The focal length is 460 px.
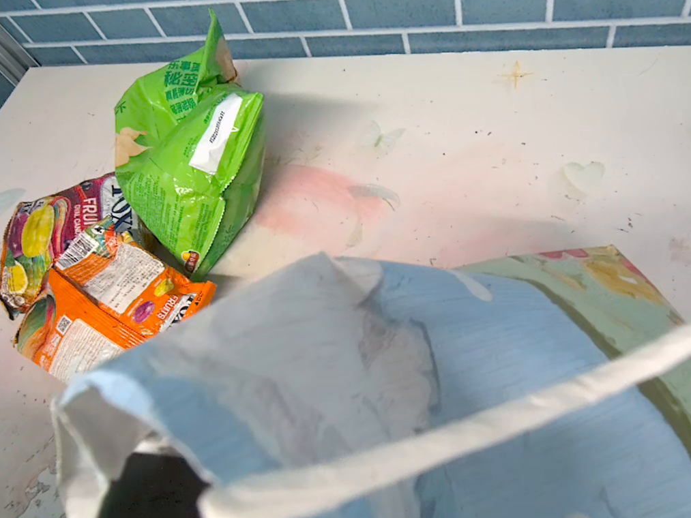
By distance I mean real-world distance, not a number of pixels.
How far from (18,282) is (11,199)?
0.179 m

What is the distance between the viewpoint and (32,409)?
432mm

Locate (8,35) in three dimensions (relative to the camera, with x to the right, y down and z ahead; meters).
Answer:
(-0.444, -0.273, 0.727)

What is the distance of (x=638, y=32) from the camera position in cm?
45.0

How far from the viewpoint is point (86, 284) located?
424mm

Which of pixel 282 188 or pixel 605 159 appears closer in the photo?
pixel 605 159

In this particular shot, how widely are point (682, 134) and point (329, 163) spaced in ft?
1.057

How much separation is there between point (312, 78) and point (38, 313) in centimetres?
34.6

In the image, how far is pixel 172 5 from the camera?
1.985 ft

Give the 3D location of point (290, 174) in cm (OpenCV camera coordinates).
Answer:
(-5.1, -7.6, 48.6)

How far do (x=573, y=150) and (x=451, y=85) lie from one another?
0.480 feet

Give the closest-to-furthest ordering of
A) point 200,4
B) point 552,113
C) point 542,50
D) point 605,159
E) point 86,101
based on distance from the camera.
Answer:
point 605,159, point 552,113, point 542,50, point 200,4, point 86,101

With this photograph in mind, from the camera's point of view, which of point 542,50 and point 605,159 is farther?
point 542,50

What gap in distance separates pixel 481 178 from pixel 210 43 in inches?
10.52

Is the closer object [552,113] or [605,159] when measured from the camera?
[605,159]

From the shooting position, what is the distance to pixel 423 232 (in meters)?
0.404

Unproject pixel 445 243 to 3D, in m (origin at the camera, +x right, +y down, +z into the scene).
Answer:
(0.088, -0.011, 0.392)

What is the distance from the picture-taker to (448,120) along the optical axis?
0.463m

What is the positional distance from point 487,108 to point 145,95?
0.320 meters

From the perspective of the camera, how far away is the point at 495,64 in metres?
0.484

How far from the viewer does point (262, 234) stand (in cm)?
45.4

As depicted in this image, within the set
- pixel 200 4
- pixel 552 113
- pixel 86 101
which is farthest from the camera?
pixel 86 101

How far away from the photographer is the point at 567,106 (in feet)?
1.407
